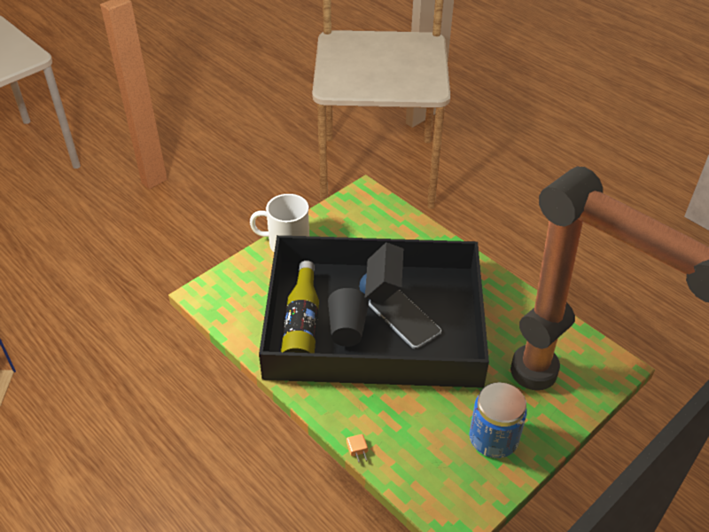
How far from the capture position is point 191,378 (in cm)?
242.0

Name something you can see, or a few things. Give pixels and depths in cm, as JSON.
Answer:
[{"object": "phone", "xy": [407, 319], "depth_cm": 158.4}, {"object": "mug", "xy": [284, 212], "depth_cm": 173.2}]

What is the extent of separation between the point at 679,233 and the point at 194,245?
1906 mm

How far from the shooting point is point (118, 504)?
7.023 feet

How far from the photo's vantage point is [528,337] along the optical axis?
1.411 metres

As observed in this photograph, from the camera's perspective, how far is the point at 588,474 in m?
2.208

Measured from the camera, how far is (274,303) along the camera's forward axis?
5.237ft

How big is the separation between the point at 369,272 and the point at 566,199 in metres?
0.484

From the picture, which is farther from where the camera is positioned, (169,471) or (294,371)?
(169,471)

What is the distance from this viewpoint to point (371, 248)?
5.445ft

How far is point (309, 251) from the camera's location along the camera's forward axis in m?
1.672

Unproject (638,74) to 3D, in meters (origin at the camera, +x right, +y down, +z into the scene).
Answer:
(1.216, -0.822, 3.551)

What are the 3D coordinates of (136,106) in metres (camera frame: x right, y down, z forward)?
(-0.725, -0.530, 2.762)

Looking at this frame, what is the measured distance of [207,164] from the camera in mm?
3107

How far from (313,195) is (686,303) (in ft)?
4.293

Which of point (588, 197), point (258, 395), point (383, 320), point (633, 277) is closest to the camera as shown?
point (588, 197)

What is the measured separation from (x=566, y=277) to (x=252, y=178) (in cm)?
191.5

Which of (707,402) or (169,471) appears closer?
(707,402)
